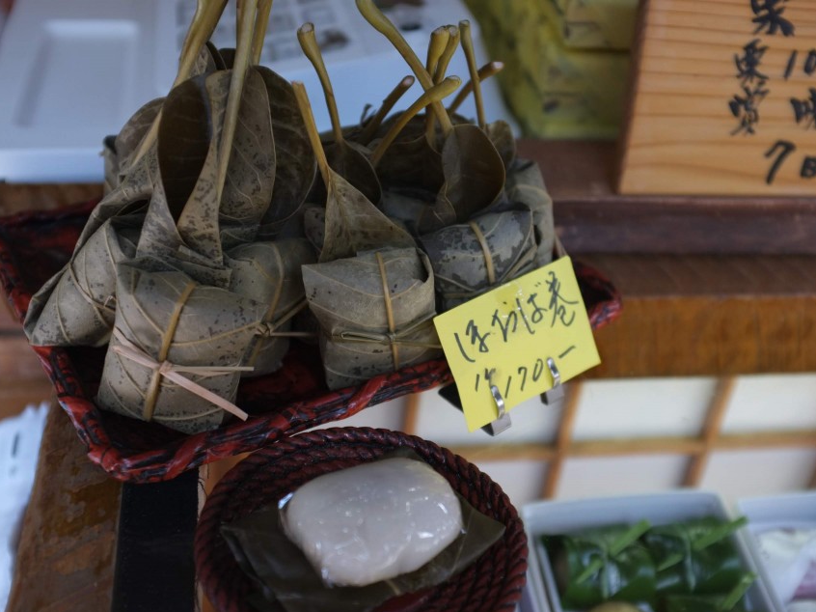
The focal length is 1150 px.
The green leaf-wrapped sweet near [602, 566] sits 69.1 centimetres from the camera.
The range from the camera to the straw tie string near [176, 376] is 52.1 centimetres.
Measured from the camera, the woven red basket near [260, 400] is 58.4 centimetres away.
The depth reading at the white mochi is 47.3 centimetres.
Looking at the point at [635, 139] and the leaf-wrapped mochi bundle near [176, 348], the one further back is the point at [635, 139].
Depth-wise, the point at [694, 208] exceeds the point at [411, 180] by 9.7 centimetres.
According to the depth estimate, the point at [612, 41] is 74.8 centimetres from the camera.
